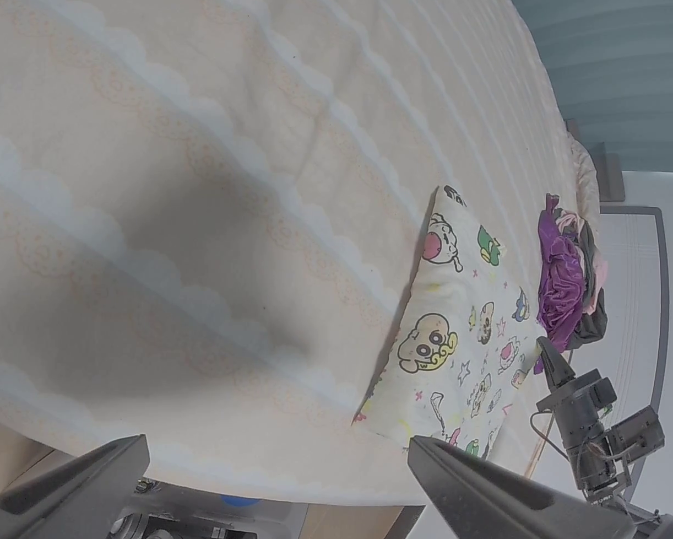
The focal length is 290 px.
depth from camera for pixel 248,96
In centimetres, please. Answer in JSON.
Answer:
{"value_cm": 13.6}
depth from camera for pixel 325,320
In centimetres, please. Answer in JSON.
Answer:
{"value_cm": 16.9}
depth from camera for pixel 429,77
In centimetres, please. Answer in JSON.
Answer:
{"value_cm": 25.8}
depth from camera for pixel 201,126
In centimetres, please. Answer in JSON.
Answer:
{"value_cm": 11.9}
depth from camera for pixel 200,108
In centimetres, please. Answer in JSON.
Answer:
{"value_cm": 11.8}
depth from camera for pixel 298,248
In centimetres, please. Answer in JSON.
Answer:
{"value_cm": 15.6}
